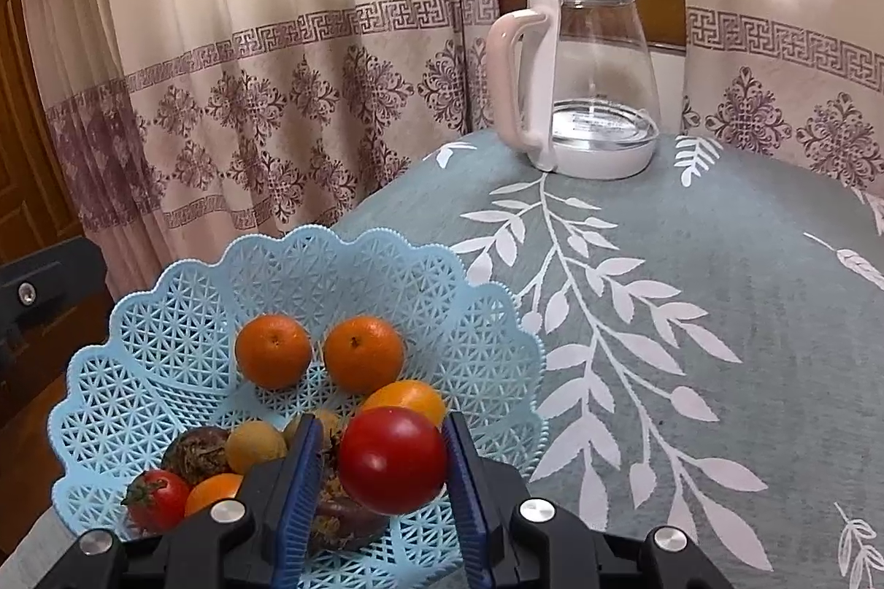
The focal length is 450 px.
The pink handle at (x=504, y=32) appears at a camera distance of 12.1 in.
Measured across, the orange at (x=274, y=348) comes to 1.5 in.
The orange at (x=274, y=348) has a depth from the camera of 8.6 in.
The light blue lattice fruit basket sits 8.8 in from the camera.
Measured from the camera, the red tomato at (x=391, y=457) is 4.0 in away.
